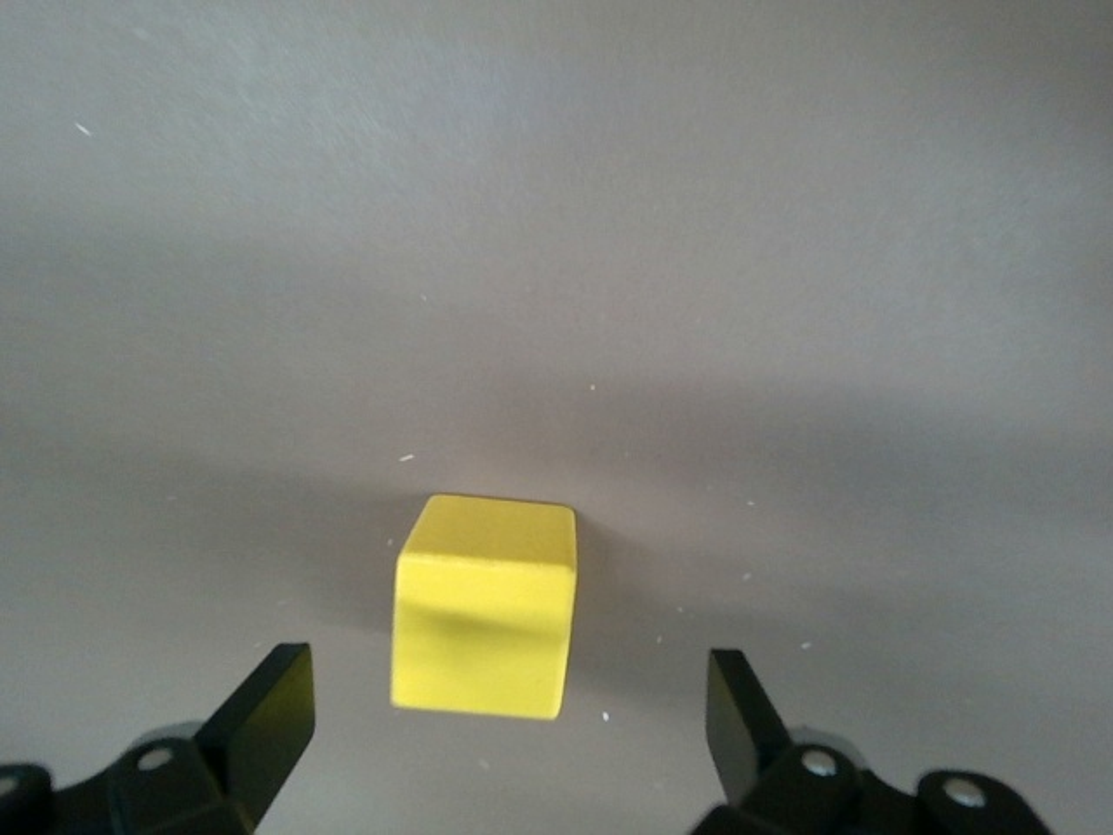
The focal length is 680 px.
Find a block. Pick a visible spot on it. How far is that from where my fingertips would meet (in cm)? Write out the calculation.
Where the fingertips would meet: at (516, 665), depth ≈ 16.4 cm
Block: at (484, 607), depth ≈ 18.7 cm
Ahead = object depth − fingertip depth = 18.7 − 16.4 = 2.3 cm
Right of the fingertips ≈ -1.0 cm
Down from the fingertips ≈ -0.8 cm
Distance = √(ahead² + right² + down²) = √(2.3² + (-1.0)² + (-0.8)²) = 2.6 cm
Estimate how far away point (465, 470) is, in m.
0.230
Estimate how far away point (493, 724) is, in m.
0.253
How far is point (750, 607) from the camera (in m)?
0.239
